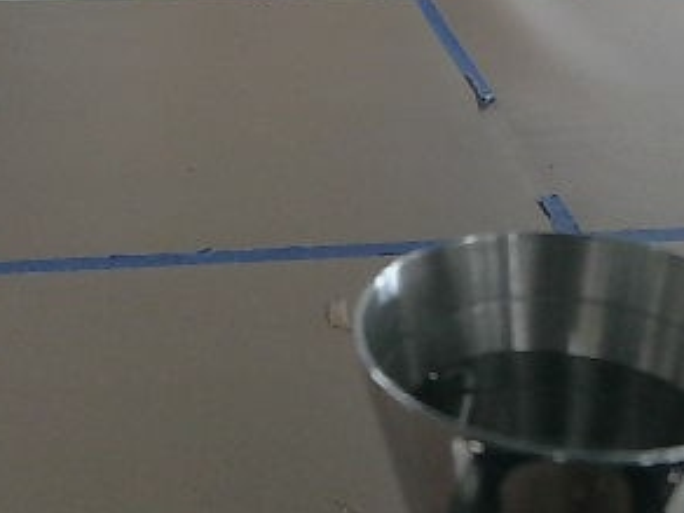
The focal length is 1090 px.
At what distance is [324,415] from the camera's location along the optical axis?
30.6cm

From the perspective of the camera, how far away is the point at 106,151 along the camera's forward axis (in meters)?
0.486

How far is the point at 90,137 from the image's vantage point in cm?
50.1

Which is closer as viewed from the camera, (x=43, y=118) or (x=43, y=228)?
(x=43, y=228)

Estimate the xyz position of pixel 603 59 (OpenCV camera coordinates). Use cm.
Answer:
(14.9, -11.2, 60.7)

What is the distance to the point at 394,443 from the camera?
0.560 feet

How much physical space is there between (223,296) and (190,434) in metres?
0.076

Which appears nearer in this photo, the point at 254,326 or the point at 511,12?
the point at 254,326

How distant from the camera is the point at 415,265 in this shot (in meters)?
0.180

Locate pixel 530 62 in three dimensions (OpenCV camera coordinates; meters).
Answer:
(0.106, -0.109, 0.603)

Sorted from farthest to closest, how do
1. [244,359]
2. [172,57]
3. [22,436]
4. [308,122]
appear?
[172,57], [308,122], [244,359], [22,436]

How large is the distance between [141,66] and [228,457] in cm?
35.2

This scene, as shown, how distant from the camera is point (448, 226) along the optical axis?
0.413 meters

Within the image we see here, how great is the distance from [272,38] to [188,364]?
358 millimetres

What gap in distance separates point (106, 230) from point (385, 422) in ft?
0.865

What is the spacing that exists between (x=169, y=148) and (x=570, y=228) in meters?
0.185

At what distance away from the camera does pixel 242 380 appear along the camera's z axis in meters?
0.322

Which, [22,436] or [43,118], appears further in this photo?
[43,118]

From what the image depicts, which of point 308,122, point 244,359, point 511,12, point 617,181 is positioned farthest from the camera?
point 511,12

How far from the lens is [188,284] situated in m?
0.375

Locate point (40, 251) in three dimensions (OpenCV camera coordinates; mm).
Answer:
(-107, -2, 398)

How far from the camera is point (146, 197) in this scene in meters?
0.439

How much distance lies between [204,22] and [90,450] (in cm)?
43.6
